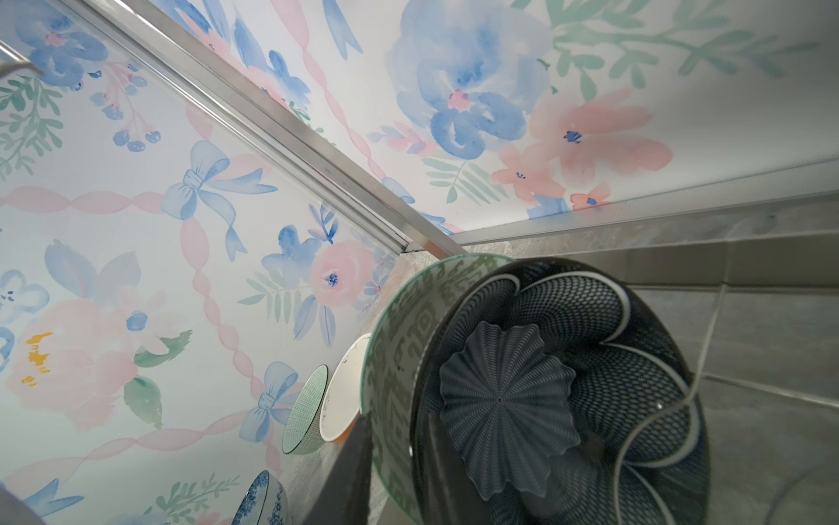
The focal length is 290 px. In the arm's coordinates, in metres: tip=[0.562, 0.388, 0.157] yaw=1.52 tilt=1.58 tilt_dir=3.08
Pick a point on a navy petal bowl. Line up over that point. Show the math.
Navy petal bowl: at (521, 400)
Going straight down, the gripper lands at: (404, 437)
Gap right in the image ≈ 0.015 m
Gap up in the image ≈ 0.039 m
Image right, in the arm's axes = (cos(yaw), sin(yaw)) = (cos(1.52), sin(1.52)) = (0.051, 0.999)
Image up, in the arm's axes = (-sin(yaw), cos(yaw)) = (-0.999, 0.051)
Move = gap right × image right + gap up × image up = 0.015 × (0.051, 0.999) + 0.039 × (-0.999, 0.051) = (-0.038, 0.017) m
New position = tip + move = (0.562, 0.388) + (-0.038, 0.017) = (0.524, 0.405) m
Length of the move = √((-0.038)² + 0.017²) = 0.042 m
Lined up to begin with (within 0.02 m)? 0.042 ≥ 0.02, so no
